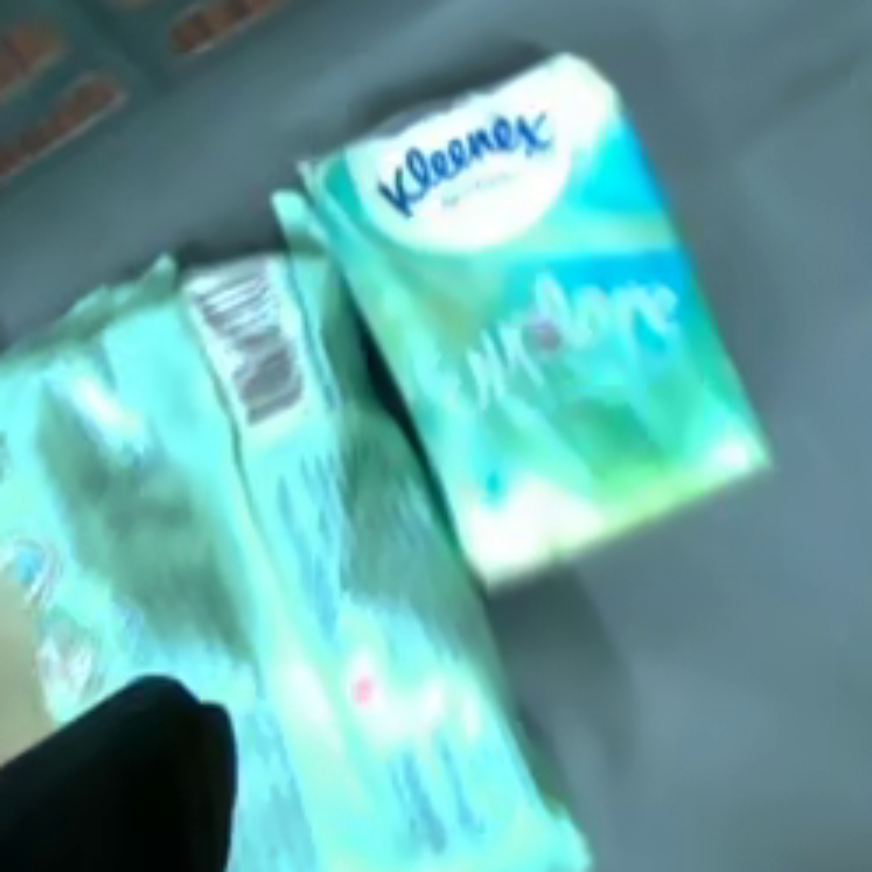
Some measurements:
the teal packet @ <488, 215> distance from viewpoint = 177 millimetres
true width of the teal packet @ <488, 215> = 52 millimetres
